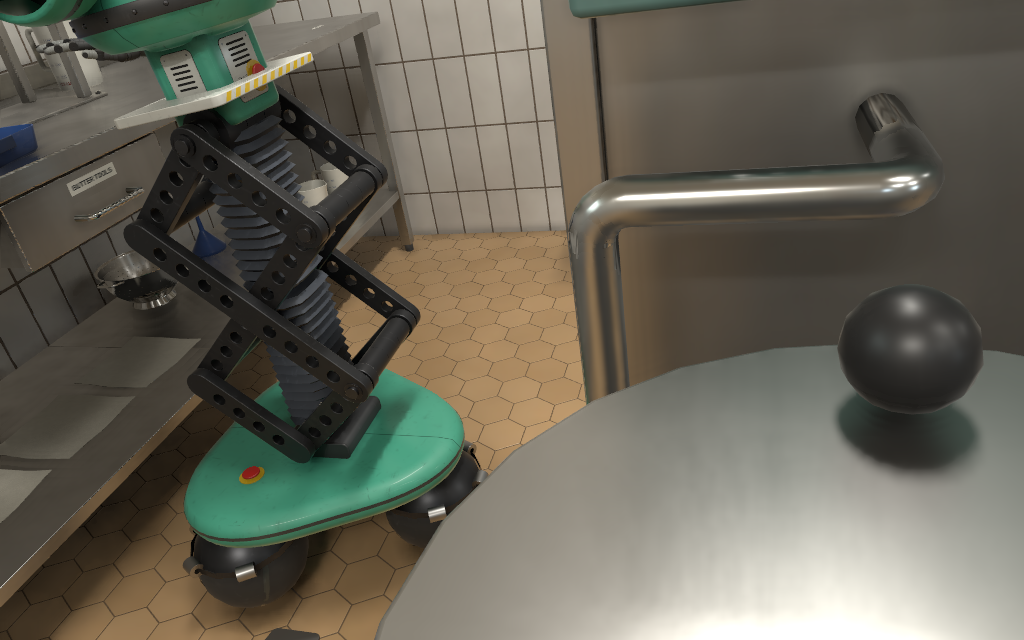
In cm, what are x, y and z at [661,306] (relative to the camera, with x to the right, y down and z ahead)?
(10.5, -0.9, 52.8)

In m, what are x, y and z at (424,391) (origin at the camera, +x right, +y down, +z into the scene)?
(-0.185, 0.151, 1.588)

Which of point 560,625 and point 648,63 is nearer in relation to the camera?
point 560,625

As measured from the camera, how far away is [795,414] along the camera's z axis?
0.196 meters

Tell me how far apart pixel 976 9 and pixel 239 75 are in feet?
3.290

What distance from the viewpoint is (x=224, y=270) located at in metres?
2.344

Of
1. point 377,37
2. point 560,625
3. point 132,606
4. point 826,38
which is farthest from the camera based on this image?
point 377,37

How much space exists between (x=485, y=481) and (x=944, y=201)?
384 mm

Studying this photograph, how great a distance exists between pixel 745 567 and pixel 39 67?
2443 millimetres

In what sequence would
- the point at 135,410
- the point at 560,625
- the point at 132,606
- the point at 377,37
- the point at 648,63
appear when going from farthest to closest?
the point at 377,37 > the point at 135,410 > the point at 132,606 > the point at 648,63 > the point at 560,625

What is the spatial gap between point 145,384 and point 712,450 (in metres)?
1.856

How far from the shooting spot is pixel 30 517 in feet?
4.661

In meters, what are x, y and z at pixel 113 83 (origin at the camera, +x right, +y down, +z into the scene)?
(-1.027, -0.610, 1.936)

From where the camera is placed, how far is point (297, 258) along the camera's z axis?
117.5cm

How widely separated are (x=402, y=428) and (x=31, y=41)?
1471 mm

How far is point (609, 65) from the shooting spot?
45.3cm

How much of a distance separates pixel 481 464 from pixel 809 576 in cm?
163.1

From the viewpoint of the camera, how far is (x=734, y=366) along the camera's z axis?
218mm

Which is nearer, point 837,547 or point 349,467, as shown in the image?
point 837,547

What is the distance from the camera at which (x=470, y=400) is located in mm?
1984

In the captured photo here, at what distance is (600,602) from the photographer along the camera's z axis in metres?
0.154

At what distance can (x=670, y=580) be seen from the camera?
0.156 m

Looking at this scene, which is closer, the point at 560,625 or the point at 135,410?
the point at 560,625
